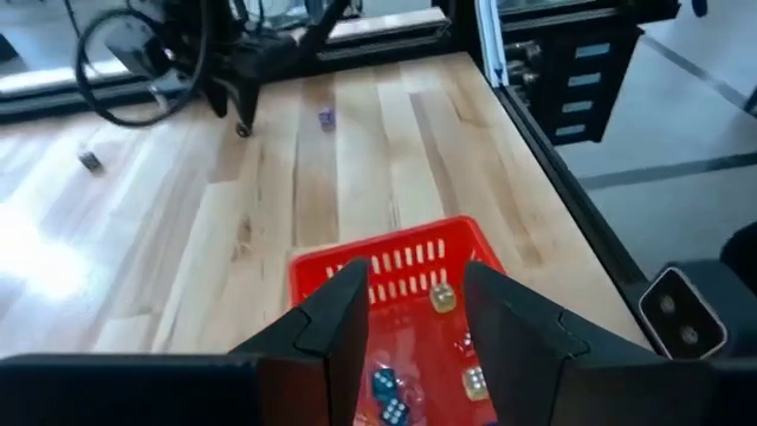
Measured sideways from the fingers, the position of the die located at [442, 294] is 3 cm to the right.
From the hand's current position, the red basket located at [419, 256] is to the right.
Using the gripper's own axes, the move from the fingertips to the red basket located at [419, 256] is 1 cm to the right, 5 cm down and 12 cm forward.
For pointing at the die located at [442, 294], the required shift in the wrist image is down.
